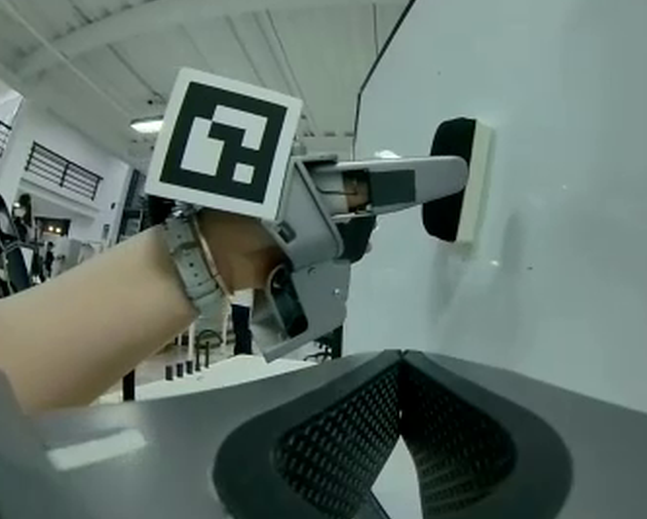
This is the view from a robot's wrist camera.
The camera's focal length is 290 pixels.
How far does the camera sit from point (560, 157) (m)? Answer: about 0.135 m
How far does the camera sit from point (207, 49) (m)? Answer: about 1.877 m
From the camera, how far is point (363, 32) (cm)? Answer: about 154.0 cm
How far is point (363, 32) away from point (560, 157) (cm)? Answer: about 195.8 cm
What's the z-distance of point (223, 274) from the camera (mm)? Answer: about 175 mm
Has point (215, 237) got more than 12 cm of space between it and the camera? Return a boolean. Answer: true
